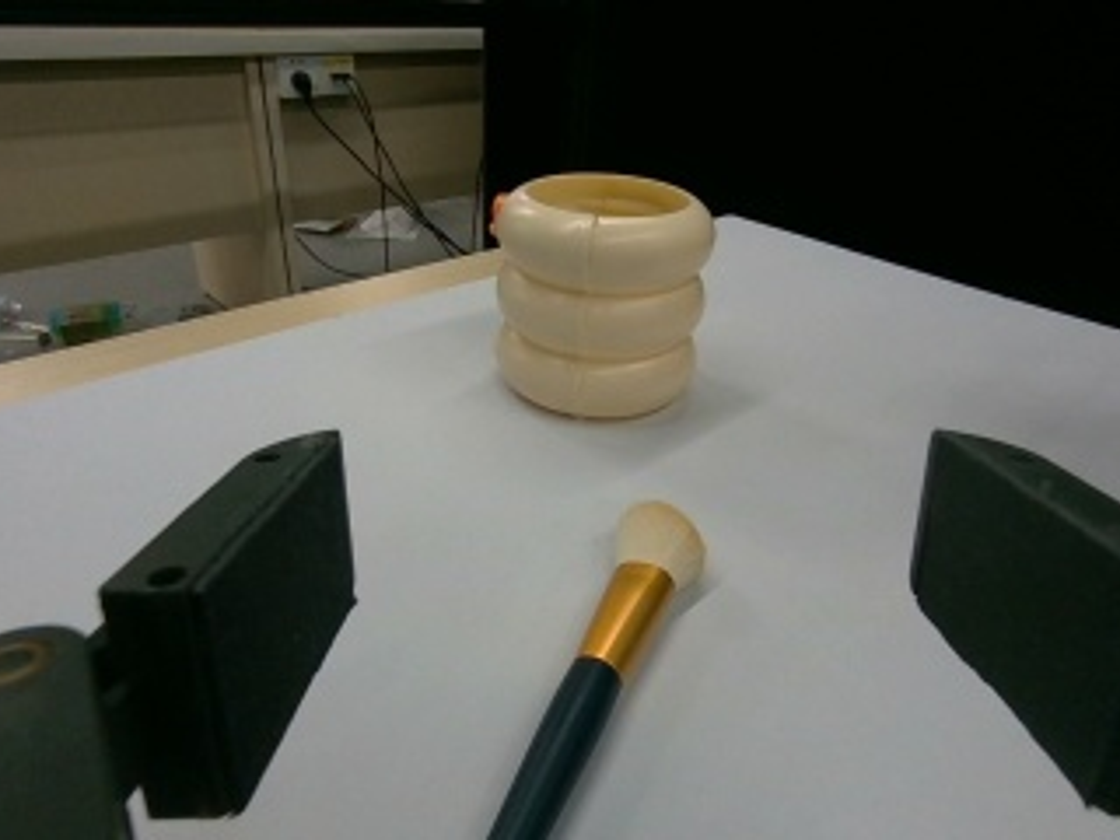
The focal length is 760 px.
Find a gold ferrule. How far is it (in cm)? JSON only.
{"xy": [638, 589], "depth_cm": 25.1}
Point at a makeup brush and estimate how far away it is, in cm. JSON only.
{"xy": [659, 544], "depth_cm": 26.7}
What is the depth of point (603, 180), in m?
0.395
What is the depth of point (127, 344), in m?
0.468
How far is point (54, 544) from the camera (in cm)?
27.3
